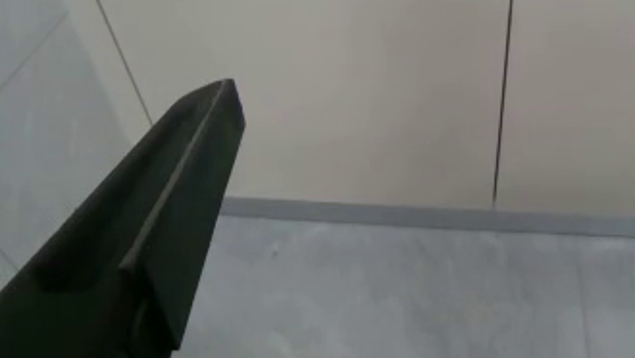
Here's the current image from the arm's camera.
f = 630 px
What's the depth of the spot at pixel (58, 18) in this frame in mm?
~680 mm
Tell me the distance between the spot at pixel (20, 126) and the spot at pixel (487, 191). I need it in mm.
~515 mm
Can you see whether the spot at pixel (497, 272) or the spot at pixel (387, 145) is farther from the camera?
the spot at pixel (497, 272)
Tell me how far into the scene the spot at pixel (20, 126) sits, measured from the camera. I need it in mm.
~647 mm
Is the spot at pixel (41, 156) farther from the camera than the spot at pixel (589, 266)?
no
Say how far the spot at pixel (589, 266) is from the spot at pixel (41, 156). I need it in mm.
~697 mm
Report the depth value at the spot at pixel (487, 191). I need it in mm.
~782 mm
